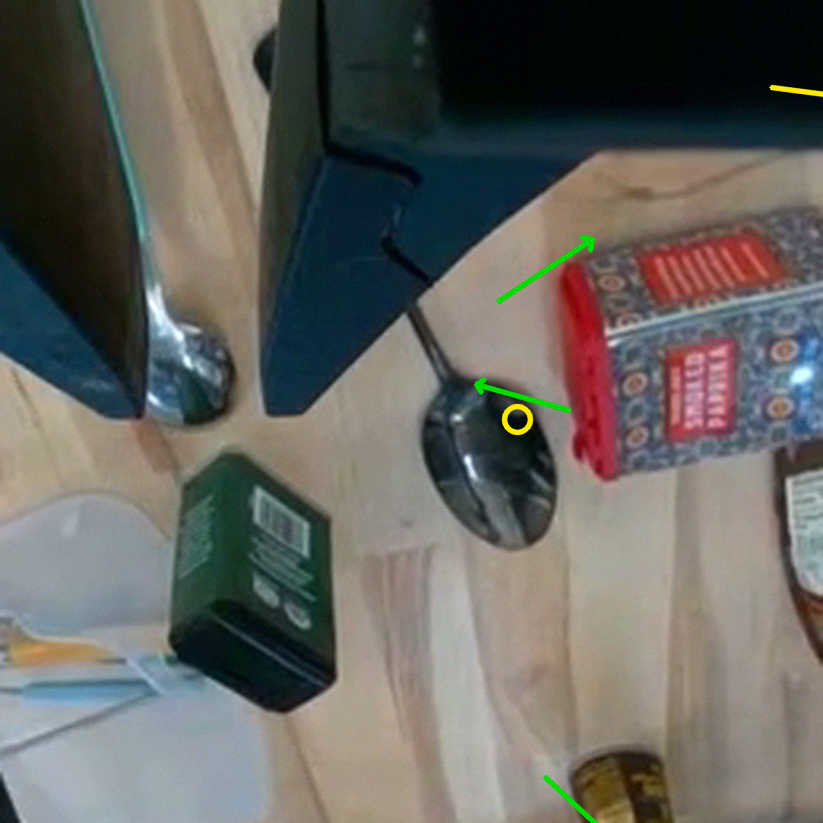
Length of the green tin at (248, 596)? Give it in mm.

Approximately 88 millimeters.

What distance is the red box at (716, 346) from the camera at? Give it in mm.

Approximately 306 millimeters.

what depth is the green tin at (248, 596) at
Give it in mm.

Approximately 343 millimeters.

